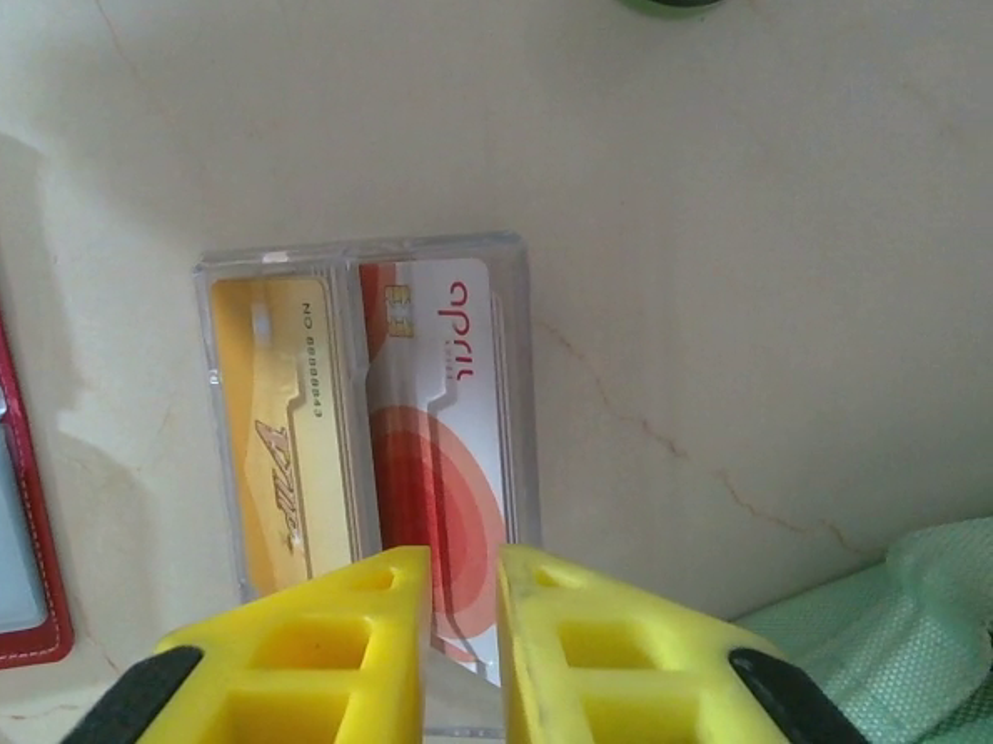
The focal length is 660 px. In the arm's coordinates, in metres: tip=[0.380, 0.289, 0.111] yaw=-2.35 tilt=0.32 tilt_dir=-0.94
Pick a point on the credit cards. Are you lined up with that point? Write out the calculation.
Credit cards: at (364, 426)
Spot straight below the gripper: (453, 480)
Error right in the picture ≈ -0.020 m
Error up in the picture ≈ 0.009 m
Picture right, in the arm's axes = (cos(yaw), sin(yaw)) = (cos(-2.35), sin(-2.35)) = (-0.703, -0.711)
Picture up, in the arm's axes = (-sin(yaw), cos(yaw)) = (0.711, -0.703)
Move = error right × picture right + error up × picture up = -0.020 × (-0.703, -0.711) + 0.009 × (0.711, -0.703) = (0.020, 0.008) m
New position = tip + move = (0.380, 0.289) + (0.020, 0.008) = (0.400, 0.297) m
Distance to move = √(0.020² + 0.008²) = 0.022 m
Lined up (within 0.02 m)? 0.022 ≥ 0.02, so no
